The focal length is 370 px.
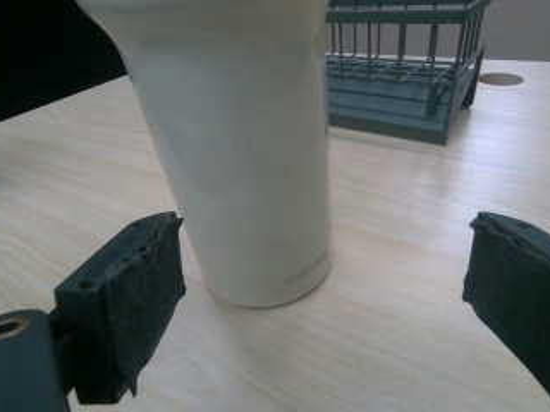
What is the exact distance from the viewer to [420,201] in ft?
0.839

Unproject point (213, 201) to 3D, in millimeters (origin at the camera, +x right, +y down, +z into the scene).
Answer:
(-25, -2, 155)

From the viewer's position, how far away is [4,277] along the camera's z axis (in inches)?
9.47

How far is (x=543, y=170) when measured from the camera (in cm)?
26.7

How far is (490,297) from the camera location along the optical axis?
0.086 metres

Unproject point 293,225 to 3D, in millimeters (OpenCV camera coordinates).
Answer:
(8, 9, 168)

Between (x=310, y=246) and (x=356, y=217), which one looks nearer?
(x=310, y=246)

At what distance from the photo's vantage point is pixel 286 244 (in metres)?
0.172

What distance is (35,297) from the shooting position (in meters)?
0.222

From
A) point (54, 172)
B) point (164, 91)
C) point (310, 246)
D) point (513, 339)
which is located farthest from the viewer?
point (54, 172)

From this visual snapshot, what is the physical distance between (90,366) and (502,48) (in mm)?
1785

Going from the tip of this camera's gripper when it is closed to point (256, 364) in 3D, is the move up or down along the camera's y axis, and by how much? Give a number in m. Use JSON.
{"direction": "down", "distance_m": 0.066}

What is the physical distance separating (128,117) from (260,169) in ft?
1.214

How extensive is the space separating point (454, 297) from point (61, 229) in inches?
10.47

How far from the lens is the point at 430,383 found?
153 millimetres

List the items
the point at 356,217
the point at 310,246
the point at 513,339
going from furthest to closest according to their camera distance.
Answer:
the point at 356,217
the point at 310,246
the point at 513,339

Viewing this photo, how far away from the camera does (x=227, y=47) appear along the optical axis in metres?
0.117

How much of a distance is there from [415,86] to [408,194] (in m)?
0.147

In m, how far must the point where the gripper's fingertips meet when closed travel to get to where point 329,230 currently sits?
0.084

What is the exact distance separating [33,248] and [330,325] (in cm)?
21.2

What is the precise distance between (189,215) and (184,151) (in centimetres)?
3.6

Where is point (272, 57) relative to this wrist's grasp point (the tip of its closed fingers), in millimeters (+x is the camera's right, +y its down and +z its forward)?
(-14, -56, 12)

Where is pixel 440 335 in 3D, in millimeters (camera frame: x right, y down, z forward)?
(78, 61, 171)

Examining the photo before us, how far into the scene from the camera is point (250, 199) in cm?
15.4

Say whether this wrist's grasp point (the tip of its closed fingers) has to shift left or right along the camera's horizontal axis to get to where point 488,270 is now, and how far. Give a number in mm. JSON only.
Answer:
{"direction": "right", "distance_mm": 37}

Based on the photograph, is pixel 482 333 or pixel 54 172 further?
pixel 54 172

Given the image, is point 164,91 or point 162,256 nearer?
point 162,256
